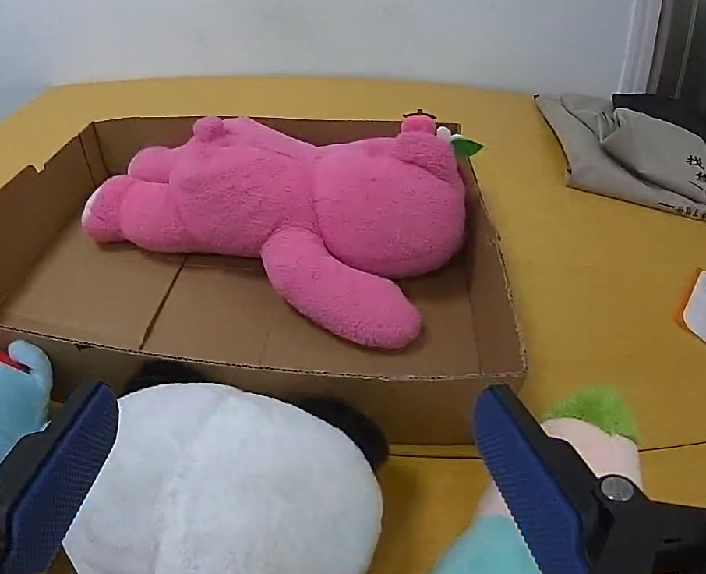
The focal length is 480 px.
What's the distance to the spot at [298, 68] from the camera position? (Unit: millimetres) Just the number.
880
Estimate depth: the spot at [478, 324]. (Unit: millimetres) Just the number.
358
Guess how far the spot at [45, 493] is from the lens. (Unit: millimetres) Just the number.
68
does the spot at [467, 310] sit further than 700 mm away from the lens
No.
